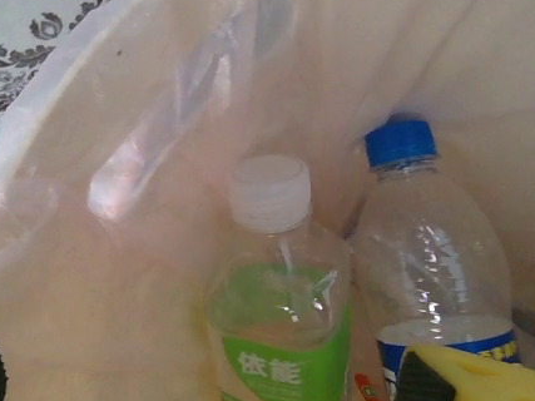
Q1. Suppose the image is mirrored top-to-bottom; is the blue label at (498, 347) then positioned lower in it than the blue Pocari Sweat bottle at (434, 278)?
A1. no

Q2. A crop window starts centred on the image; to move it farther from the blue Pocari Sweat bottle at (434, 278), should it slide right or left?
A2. left

